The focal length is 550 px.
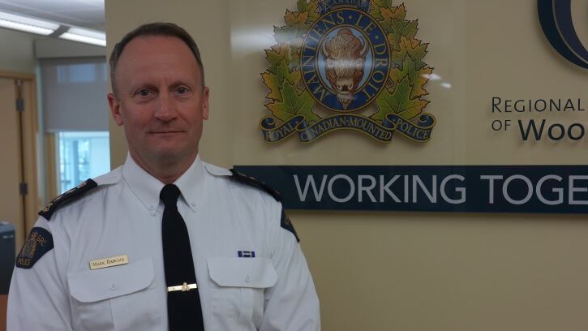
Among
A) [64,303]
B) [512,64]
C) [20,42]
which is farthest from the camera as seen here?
[20,42]

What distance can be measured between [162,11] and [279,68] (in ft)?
1.69

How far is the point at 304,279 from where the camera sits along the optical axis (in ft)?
4.60

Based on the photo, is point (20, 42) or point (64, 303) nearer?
point (64, 303)

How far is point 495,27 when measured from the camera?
1712 mm

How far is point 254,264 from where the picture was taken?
1.34m

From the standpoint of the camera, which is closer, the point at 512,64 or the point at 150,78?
the point at 150,78

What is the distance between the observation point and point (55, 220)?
51.5 inches

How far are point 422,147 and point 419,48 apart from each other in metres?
0.32

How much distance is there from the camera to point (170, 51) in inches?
51.3

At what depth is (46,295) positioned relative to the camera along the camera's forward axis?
47.5 inches

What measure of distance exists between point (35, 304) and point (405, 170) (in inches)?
44.6

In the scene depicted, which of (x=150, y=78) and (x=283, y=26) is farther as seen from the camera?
(x=283, y=26)

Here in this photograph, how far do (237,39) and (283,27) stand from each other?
6.9 inches

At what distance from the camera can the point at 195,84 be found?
52.1 inches

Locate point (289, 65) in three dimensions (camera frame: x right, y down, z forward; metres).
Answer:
(-0.01, -0.34, 1.87)

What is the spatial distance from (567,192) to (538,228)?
5.6 inches

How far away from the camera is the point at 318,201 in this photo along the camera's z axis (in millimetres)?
1869

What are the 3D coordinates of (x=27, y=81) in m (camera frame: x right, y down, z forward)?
(-2.94, -0.93, 6.09)

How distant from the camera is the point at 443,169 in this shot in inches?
69.2

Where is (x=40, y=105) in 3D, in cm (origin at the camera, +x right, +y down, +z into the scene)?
(-286, -68, 624)

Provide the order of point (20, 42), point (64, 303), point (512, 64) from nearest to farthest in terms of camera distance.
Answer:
point (64, 303), point (512, 64), point (20, 42)

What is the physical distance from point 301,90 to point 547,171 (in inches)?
32.4
